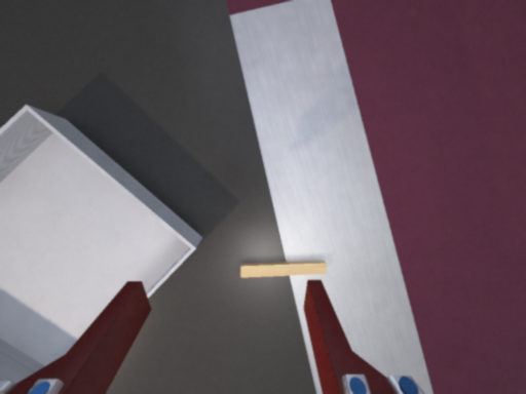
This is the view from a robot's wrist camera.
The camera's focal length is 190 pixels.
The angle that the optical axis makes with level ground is 81°.
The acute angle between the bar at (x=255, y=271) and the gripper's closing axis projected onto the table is 2°.
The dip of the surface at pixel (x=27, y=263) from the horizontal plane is 0°.
